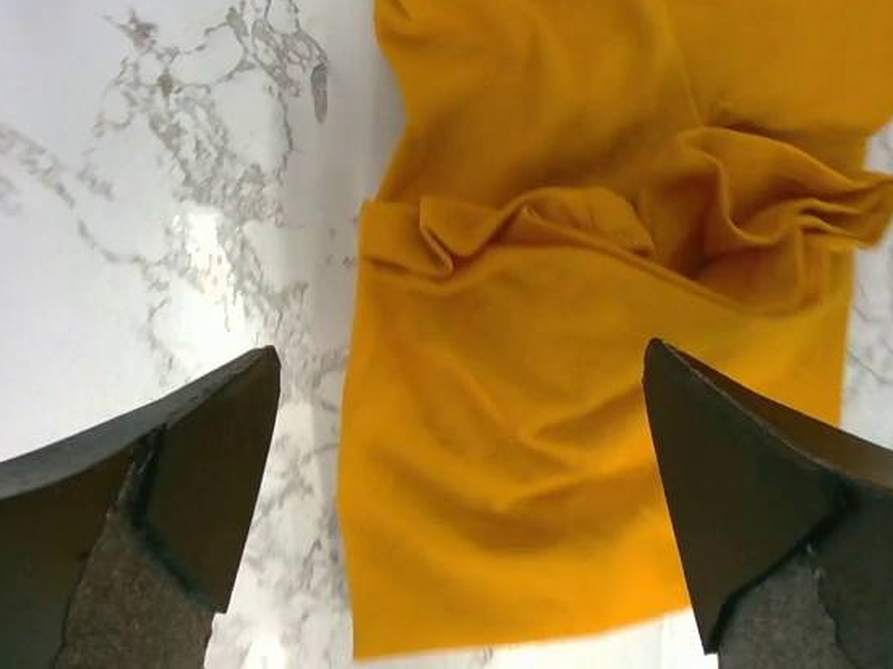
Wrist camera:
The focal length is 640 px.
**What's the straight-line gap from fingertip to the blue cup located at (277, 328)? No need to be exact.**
There isn't a blue cup in this view.

